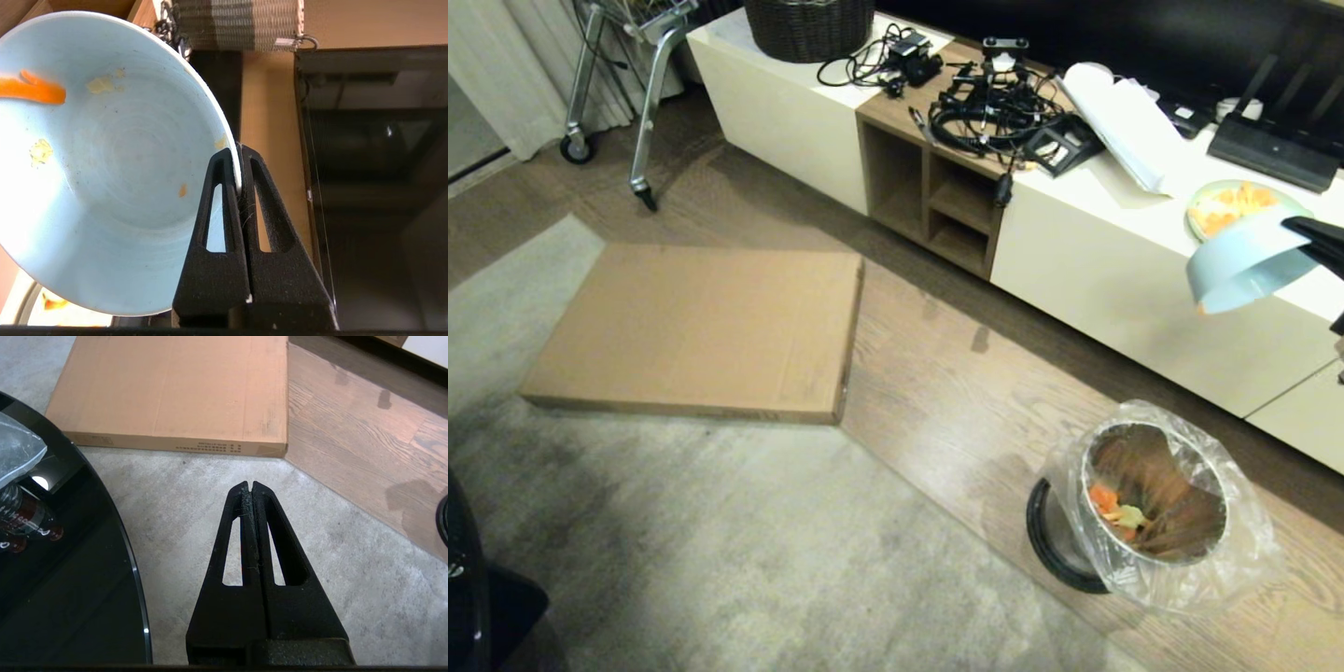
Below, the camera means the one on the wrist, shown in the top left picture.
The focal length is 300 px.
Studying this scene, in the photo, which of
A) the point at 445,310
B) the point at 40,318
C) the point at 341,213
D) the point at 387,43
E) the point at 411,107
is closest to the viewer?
the point at 40,318

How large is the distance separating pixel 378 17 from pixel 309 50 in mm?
409

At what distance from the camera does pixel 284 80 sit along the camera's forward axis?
0.991m

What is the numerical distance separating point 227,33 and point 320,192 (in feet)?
1.759

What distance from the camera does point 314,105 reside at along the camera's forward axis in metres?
0.861

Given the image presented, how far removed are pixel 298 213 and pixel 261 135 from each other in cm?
27.7

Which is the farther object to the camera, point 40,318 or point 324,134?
point 324,134

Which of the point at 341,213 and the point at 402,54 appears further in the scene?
the point at 402,54

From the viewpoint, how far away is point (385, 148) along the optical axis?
764mm

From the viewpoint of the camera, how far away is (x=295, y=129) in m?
0.891

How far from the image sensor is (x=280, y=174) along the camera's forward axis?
811mm

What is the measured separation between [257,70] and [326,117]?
12.79 inches

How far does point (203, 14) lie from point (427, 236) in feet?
2.596

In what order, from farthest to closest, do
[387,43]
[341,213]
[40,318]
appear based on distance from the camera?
1. [387,43]
2. [341,213]
3. [40,318]

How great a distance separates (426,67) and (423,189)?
1.429ft

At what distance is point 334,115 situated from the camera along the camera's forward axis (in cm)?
83.6

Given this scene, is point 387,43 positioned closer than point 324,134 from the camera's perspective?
No

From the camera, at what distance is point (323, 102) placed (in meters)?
0.865

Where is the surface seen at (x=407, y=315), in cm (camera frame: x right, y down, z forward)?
(33.3, 26.9, 55.2)

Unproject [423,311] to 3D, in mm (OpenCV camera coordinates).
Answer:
(363, 261, 555)

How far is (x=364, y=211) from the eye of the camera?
26.65 inches

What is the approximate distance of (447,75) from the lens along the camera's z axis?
88.2cm

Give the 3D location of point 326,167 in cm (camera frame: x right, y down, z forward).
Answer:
(25.2, -0.1, 74.8)
